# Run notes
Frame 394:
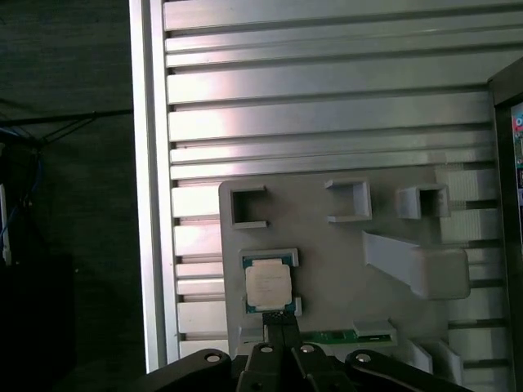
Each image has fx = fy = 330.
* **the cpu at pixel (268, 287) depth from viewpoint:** 0.31 m.
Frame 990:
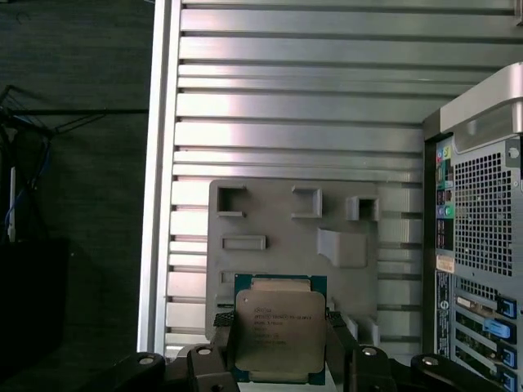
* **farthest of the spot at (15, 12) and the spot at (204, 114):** The spot at (15, 12).
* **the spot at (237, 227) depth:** 0.42 m.
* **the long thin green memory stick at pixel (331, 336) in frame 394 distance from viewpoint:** 0.31 m.
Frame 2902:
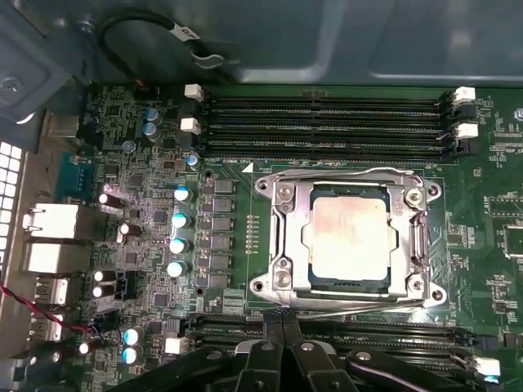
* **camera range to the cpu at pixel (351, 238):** 0.17 m.
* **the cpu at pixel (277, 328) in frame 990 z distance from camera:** 0.15 m.
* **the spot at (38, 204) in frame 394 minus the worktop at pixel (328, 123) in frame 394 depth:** 0.89 m.
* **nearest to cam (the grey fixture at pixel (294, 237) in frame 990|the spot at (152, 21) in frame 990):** The grey fixture at pixel (294, 237) in frame 990.
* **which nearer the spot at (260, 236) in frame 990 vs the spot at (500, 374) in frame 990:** The spot at (500, 374) in frame 990.
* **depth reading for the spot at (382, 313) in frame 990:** 0.41 m.
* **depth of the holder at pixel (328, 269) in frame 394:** 0.32 m.
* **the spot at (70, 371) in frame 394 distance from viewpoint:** 1.16 m.
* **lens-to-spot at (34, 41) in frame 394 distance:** 1.25 m.
